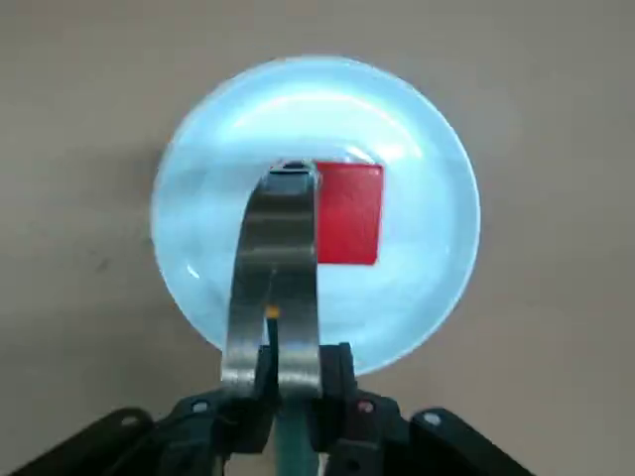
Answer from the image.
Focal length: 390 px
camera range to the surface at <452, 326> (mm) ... 254
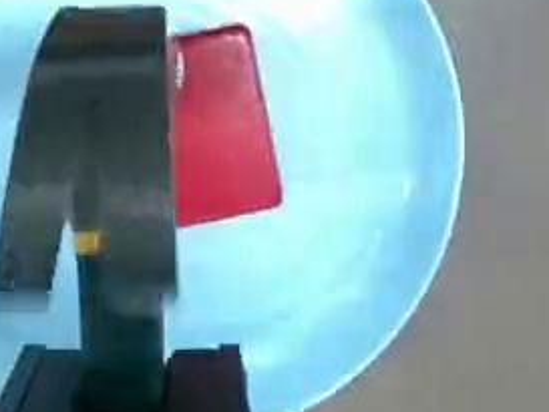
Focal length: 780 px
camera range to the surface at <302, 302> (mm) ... 266
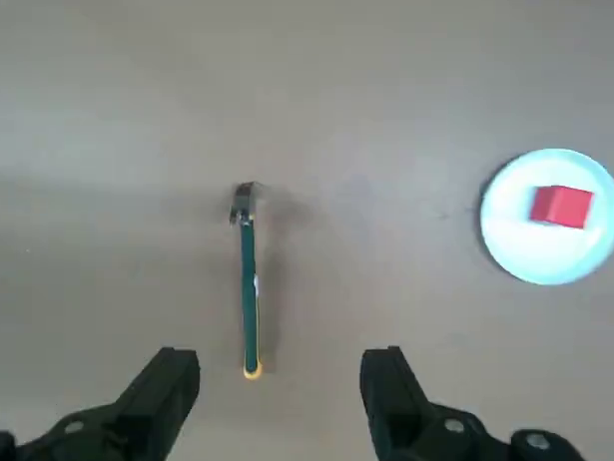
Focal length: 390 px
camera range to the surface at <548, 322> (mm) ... 552
